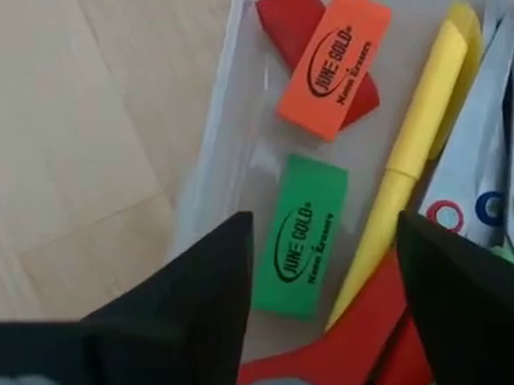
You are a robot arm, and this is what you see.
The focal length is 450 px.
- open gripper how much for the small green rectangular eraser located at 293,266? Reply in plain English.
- It's about 0.7in across.
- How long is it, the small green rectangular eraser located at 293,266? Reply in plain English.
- Looks like 1.8in.
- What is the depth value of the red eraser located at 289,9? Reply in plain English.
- Close to 5.7in.
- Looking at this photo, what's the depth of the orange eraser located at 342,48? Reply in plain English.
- Looks like 5.4in.
